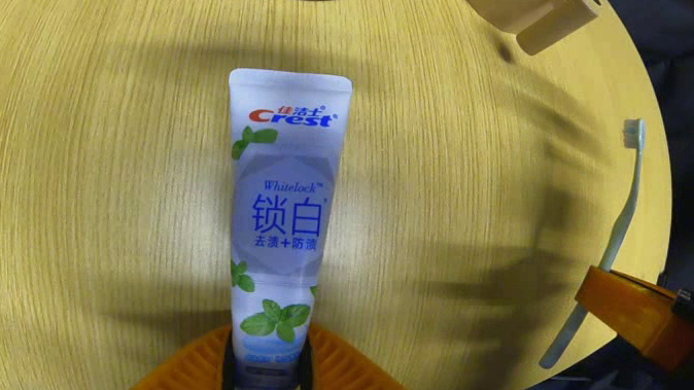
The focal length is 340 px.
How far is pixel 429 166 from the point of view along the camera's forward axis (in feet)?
0.627

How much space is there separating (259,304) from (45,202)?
5.38 inches

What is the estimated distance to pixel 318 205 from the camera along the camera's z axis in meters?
0.099

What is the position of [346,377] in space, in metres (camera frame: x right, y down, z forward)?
(0.003, 0.072, 0.099)

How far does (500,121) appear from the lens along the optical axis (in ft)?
0.705

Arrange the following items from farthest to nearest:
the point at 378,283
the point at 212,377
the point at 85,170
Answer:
1. the point at 378,283
2. the point at 85,170
3. the point at 212,377

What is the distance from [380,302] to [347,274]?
0.093 ft

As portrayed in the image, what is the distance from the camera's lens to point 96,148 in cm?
13.0

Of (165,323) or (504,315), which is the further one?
(504,315)

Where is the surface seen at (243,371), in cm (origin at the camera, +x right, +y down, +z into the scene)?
(-3.6, 7.8, 10.6)

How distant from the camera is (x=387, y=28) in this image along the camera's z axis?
0.189m

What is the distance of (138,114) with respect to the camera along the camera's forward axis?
0.137 m

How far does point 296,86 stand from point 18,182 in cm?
16.9

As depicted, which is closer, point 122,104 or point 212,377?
point 212,377

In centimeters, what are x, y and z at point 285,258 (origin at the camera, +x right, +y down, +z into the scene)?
(-1.9, 2.3, 9.9)

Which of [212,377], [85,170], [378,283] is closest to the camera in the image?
[212,377]

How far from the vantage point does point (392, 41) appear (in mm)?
189

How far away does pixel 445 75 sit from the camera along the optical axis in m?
0.200

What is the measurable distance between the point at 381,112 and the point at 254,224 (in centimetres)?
11.7

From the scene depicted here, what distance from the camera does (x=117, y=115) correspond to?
133 mm

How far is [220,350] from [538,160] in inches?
9.92

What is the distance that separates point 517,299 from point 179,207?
240 millimetres

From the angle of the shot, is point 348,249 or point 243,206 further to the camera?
point 348,249
